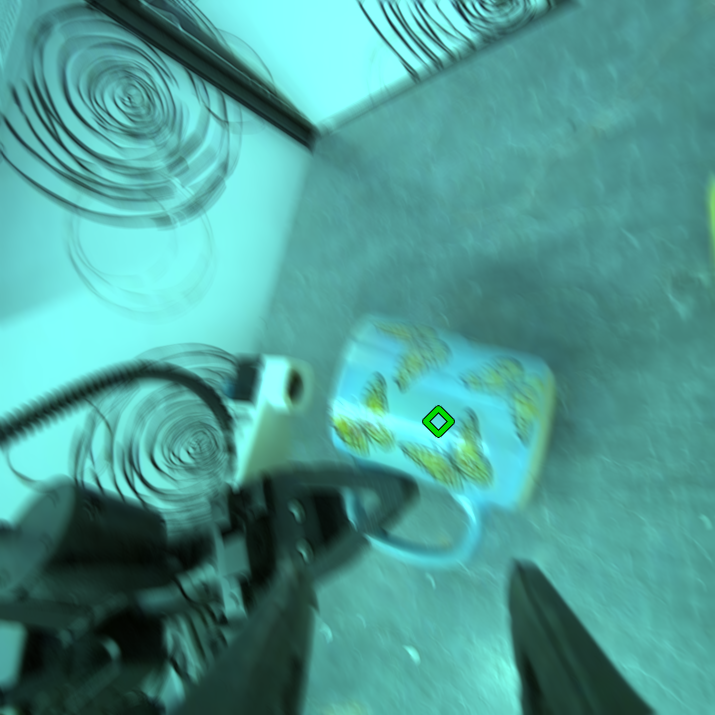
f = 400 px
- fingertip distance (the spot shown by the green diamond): 10 cm.
